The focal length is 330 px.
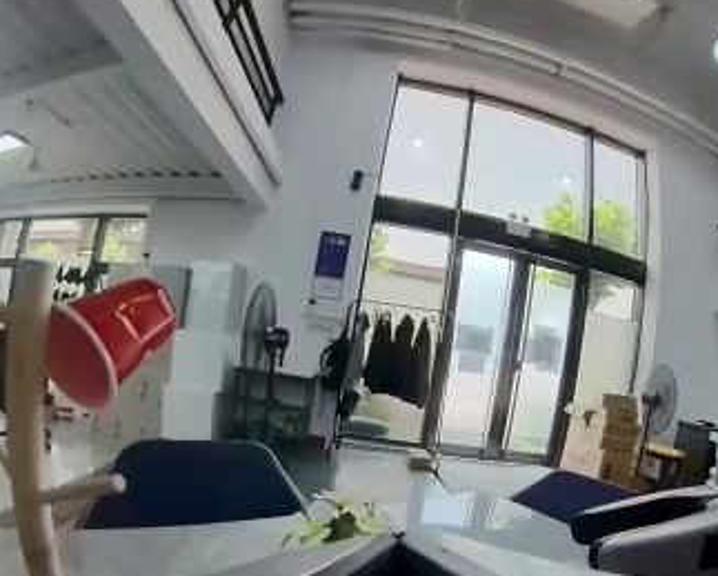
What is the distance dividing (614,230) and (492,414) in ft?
9.62

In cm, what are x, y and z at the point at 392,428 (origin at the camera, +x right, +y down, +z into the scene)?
(34.5, 150.4, 336.6)

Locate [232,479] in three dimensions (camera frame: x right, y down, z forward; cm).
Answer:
(-25.1, 35.1, 55.1)

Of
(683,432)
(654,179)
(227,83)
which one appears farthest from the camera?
(654,179)

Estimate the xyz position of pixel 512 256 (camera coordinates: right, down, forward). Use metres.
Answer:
(1.745, -0.410, 3.669)

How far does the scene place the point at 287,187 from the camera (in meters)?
3.60

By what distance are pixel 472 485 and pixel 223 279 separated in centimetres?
295.8

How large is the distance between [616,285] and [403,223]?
9.316 ft

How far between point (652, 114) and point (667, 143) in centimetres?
52.4

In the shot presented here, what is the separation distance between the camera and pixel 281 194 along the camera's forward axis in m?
3.59

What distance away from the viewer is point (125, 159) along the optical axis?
3.20m

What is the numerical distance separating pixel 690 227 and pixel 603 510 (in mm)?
5453

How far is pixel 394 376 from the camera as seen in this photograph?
2962mm

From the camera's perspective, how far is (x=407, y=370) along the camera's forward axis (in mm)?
2961

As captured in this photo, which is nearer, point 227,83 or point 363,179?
point 227,83

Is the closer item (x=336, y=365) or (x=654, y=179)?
(x=336, y=365)

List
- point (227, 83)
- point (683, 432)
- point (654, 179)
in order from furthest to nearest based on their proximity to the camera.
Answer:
point (654, 179), point (683, 432), point (227, 83)

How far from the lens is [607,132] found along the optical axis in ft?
12.89

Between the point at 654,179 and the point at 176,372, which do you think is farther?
the point at 654,179

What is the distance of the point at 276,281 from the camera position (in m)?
3.40

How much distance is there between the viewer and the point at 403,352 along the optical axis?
3.02 m

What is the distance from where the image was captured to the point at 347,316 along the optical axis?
333.0cm

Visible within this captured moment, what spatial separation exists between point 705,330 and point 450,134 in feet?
13.77
